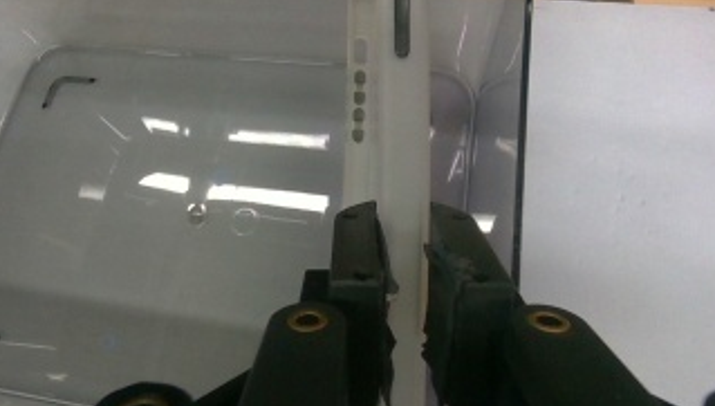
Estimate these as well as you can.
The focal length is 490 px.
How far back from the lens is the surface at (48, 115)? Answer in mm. 238 millimetres
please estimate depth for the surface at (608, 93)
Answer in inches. 8.5 inches
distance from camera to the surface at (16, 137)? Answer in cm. 23.5 centimetres
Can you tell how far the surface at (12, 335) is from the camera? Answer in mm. 200 millimetres
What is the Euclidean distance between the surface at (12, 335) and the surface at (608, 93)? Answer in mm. 275 millimetres
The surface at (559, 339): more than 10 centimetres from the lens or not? No
